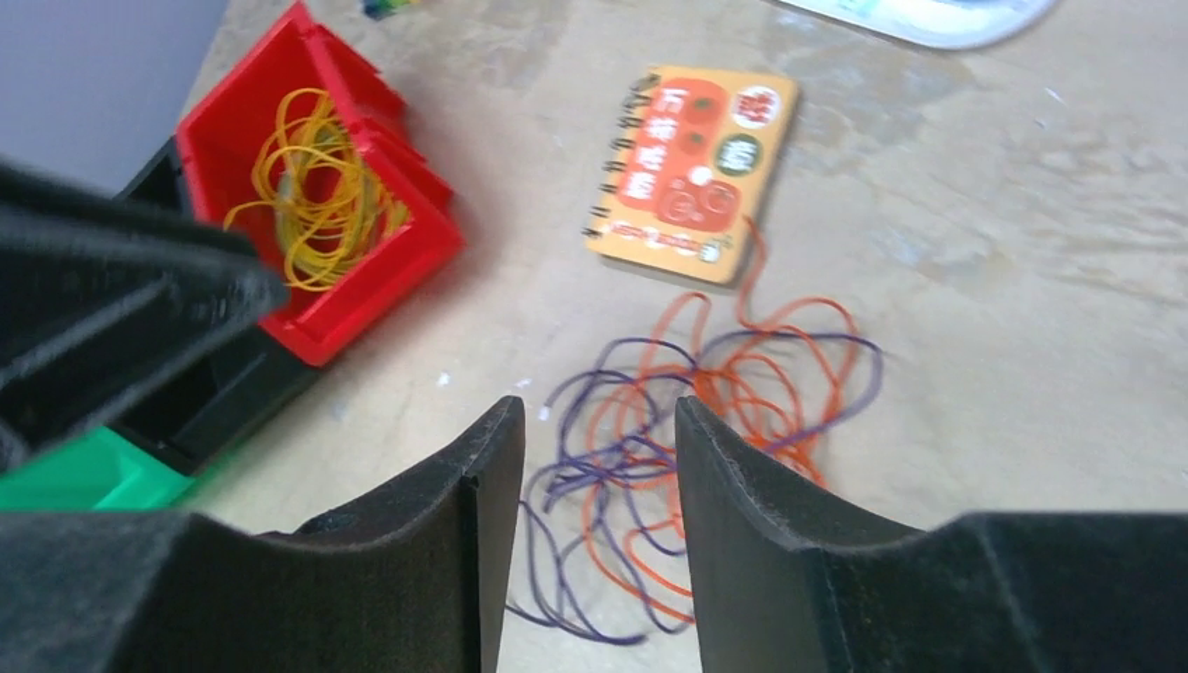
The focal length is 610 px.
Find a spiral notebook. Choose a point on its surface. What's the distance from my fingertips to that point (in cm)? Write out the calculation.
Where the fingertips would meet: pixel (598, 408), depth ≈ 15.0 cm
Spiral notebook: pixel (703, 122), depth ≈ 29.7 cm
Ahead = object depth - fingertip depth = 29.7 - 15.0 = 14.7 cm
Right of the fingertips ≈ 5.0 cm
Down from the fingertips ≈ -12.5 cm
Straight-line distance = √(ahead² + right² + down²) = √(14.7² + 5.0² + (-12.5)²) = 19.9 cm
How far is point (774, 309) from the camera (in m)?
0.274
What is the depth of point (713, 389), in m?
0.278
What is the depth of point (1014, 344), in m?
0.231
